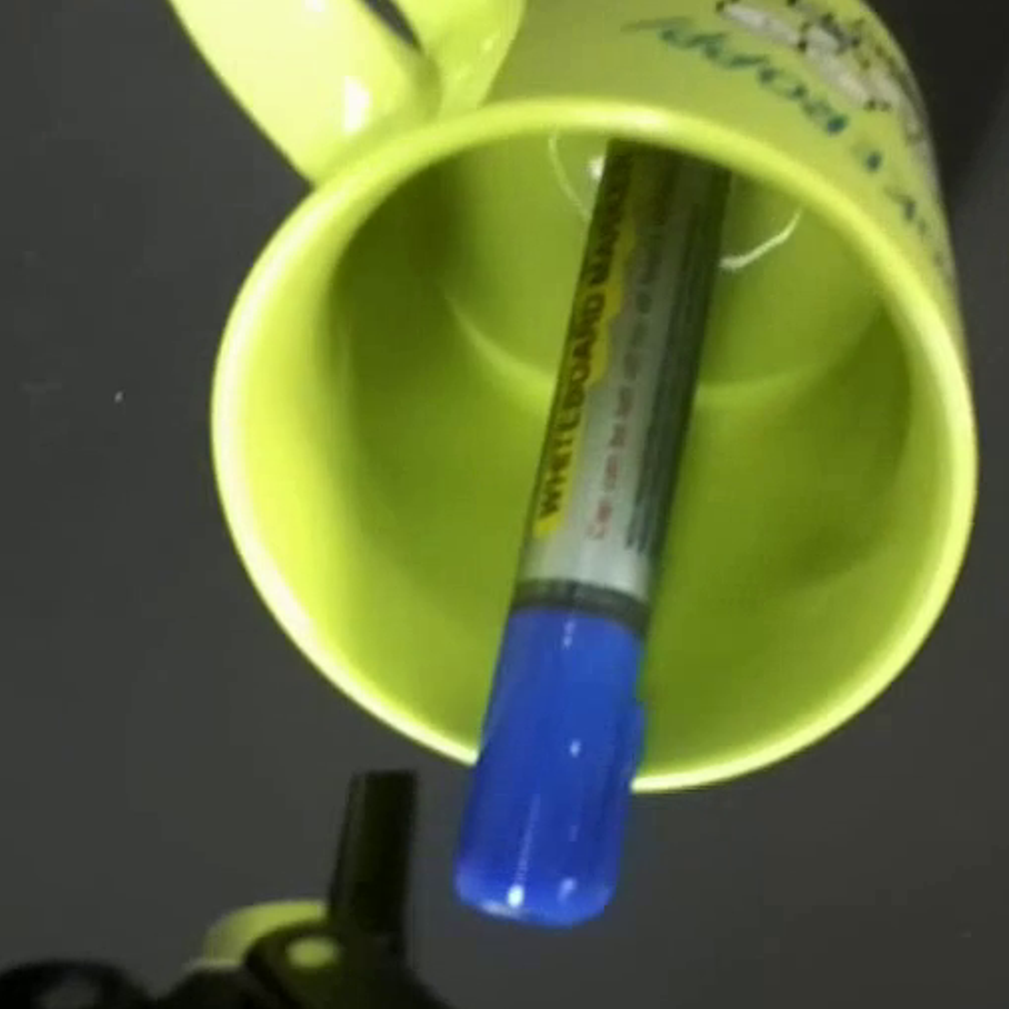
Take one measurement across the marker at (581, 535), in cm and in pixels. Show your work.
Physical size ≈ 1.7 cm
Edges: (529, 525), (660, 550)
Size in the image = √((660 - 529)² + (550 - 525)²) = 133 px
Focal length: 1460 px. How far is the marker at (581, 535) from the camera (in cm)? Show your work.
Depth = focal length × physical size / size in the image = 1460 × 1.7 / 133 = 18.7 cm
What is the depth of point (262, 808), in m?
0.350
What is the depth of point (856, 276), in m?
0.222
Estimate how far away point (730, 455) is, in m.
0.232
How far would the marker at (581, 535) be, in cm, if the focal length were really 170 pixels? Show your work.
Depth = focal length × physical size / size in the image = 170 × 1.7 / 133 = 2.2 cm
